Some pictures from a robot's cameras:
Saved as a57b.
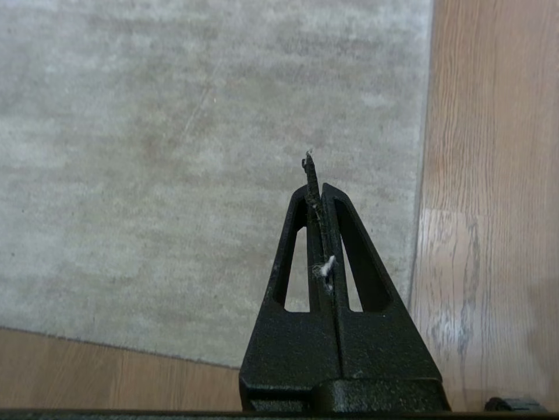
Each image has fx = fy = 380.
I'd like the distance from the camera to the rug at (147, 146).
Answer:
75.3 cm
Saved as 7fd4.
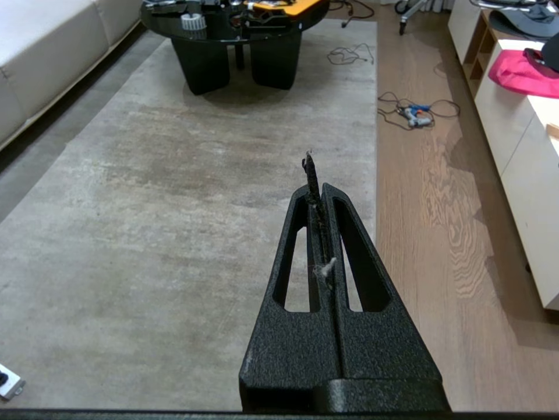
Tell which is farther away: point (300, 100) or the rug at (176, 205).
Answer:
point (300, 100)
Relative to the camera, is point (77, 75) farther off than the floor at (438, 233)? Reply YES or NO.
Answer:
YES
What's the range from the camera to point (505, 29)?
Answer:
166.9 cm
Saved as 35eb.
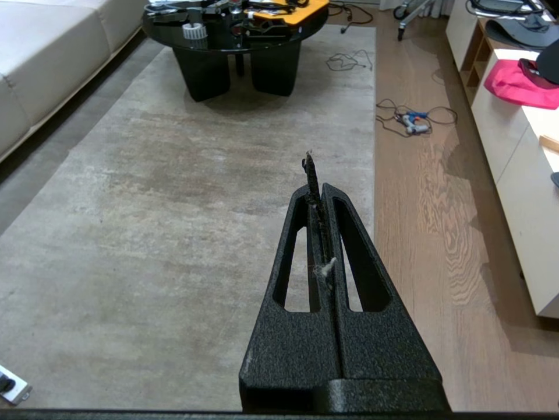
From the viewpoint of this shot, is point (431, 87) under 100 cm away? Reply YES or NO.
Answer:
NO
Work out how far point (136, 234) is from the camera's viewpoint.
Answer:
144.4 cm
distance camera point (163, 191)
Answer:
160.1 cm
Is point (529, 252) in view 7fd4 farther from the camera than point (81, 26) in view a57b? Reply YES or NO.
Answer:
YES
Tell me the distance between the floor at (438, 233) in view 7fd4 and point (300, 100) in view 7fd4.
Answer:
103.0 cm
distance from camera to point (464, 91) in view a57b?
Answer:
76.6 cm
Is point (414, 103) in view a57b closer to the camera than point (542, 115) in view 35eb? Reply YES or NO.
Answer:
YES
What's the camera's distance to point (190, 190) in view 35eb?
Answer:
160.6 cm
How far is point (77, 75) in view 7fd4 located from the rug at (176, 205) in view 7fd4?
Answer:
98.0 cm
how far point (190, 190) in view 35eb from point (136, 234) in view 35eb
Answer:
29.2 cm
